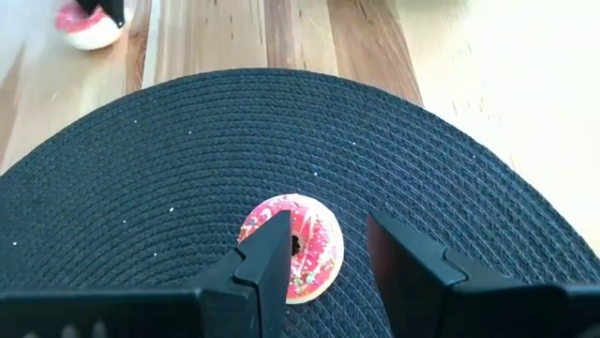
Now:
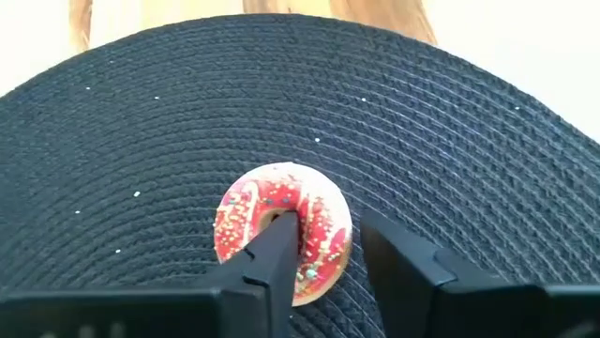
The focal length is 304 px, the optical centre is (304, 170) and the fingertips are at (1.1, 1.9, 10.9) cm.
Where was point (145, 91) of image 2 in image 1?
[181, 126]
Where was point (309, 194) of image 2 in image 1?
[311, 218]
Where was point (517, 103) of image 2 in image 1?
[474, 153]
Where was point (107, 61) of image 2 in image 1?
[151, 100]
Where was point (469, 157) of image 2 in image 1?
[434, 194]
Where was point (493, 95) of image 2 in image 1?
[456, 145]
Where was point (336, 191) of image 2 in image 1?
[331, 215]
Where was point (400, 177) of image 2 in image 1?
[379, 207]
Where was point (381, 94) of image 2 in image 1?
[368, 139]
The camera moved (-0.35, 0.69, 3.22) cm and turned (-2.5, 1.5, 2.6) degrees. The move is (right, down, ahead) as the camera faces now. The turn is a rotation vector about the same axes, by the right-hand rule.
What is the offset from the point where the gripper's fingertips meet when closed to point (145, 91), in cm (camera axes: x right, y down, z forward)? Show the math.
Same point in image 1: (181, 126)
Lens distortion: small
With the camera's turn undone = (181, 126) rotated by (2.5, -1.5, -2.6) degrees = (169, 118)
Disparity in y = 118 − 91 = 27 px
Pixels from centre = 118 − 170 = -52 px
Depth = (focal length × move down − pixels from centre × move ahead) / disparity = (304 × 0.69 − (-52) × 3.22) / 27 = (209.76 − (-167.44)) / 27 = 377.2 / 27 = 14.0 cm
Right of the camera = (x − centre x) × depth / focal length = (145 − 304) × 14.0 / 304 = -7.3 cm
Down from the camera = (y − centre y) × depth / focal length = (91 − 170) × 14.0 / 304 = -3.6 cm
Offset = (right, down, depth) − fingertips = (-7.3, -3.6, 14.0) − (1.1, 1.9, 10.9) = (-8.4, -5.5, 3.1) cm
Between the fingers? no
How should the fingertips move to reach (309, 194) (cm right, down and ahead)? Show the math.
Same point in image 1: (311, 218)
Lens distortion: small, but the shift is too small to rely on once the turn is undone
Estimated depth ≈ 10.2 cm
Right of the camera = (x − centre x) × depth / focal length = (309 − 304) × 10.2 / 304 = 0.2 cm
Down from the camera = (y − centre y) × depth / focal length = (194 − 170) × 10.2 / 304 = 0.8 cm
Offset = (right, down, depth) − fingertips = (0.2, 0.8, 10.2) − (1.1, 1.9, 10.9) = (-0.9, -1.1, -0.7) cm
Between the fingers? maybe
